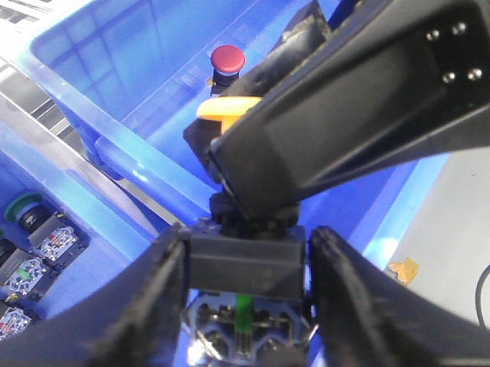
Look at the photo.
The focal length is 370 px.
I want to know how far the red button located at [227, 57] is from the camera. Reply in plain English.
The depth of the red button located at [227, 57] is 41.4 centimeters.
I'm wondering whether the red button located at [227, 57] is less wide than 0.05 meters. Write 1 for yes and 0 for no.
1
